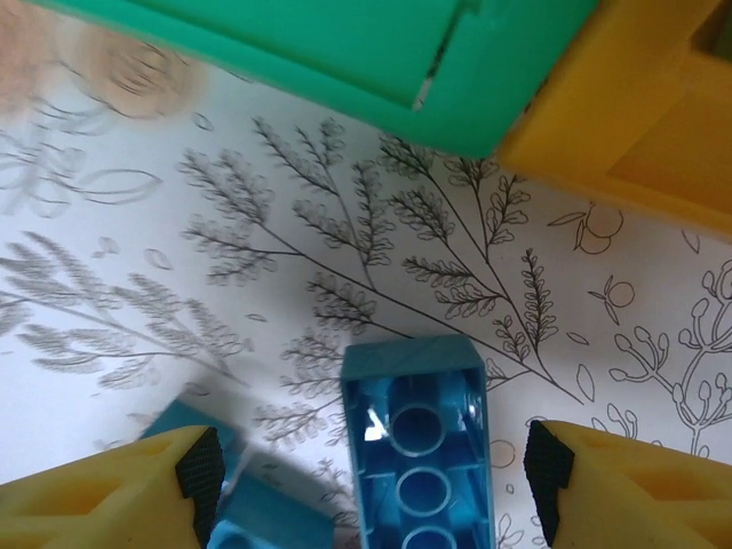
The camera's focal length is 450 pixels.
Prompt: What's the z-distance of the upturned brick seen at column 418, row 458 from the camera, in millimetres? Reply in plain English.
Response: The upturned brick seen at column 418, row 458 lies at roughly 106 millimeters from the camera.

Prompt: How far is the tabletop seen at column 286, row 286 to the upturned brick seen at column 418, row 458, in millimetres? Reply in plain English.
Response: Taking depth into account, the tabletop seen at column 286, row 286 and the upturned brick seen at column 418, row 458 are 53 millimeters apart.

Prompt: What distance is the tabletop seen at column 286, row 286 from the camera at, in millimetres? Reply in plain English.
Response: The camera's distance to the tabletop seen at column 286, row 286 comes out to 117 millimeters.

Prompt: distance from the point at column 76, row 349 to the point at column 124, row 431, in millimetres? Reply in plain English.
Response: Taking depth into account, the point at column 76, row 349 and the point at column 124, row 431 are 27 millimeters apart.

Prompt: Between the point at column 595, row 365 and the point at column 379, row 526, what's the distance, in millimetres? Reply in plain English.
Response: The distance of the point at column 595, row 365 from the point at column 379, row 526 is about 71 millimeters.

